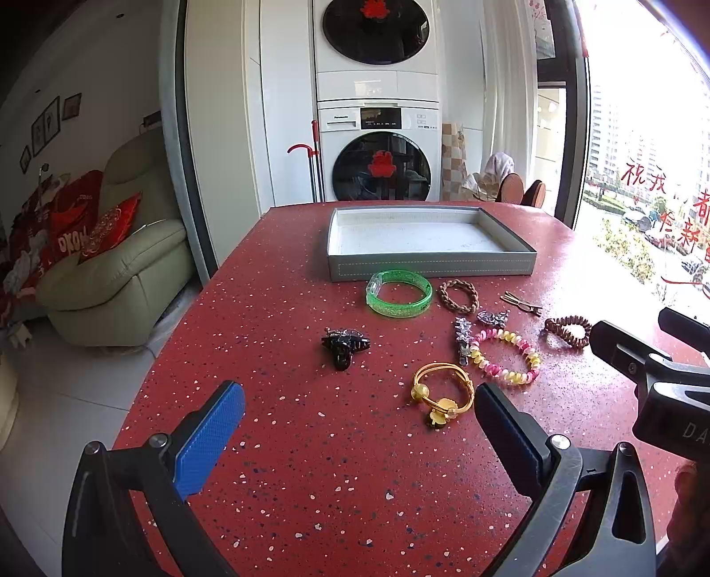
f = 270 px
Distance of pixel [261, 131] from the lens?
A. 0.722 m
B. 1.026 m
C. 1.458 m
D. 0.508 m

B

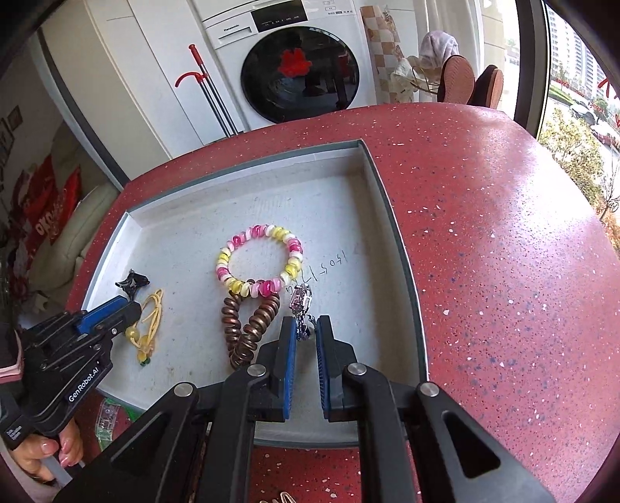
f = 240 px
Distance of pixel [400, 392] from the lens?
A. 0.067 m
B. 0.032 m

A

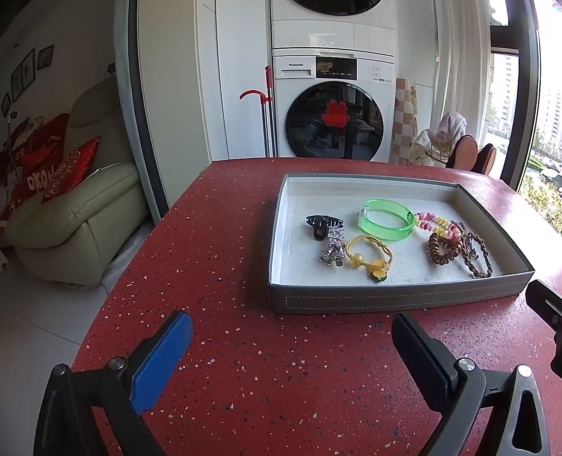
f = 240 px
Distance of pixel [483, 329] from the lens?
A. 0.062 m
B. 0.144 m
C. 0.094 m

B

